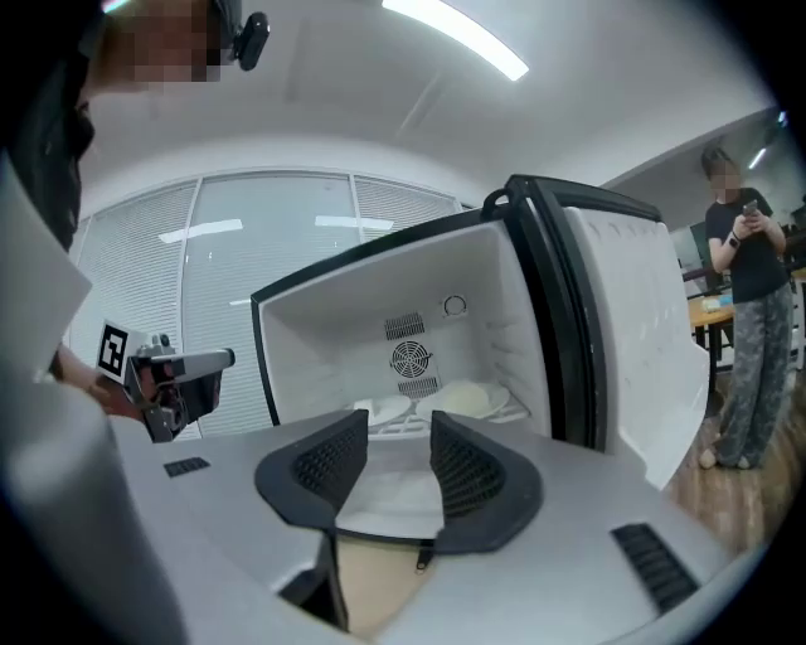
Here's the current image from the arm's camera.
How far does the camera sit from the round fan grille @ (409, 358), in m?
It's roughly 0.420 m from the lens.
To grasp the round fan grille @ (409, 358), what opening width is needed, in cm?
8.4 cm
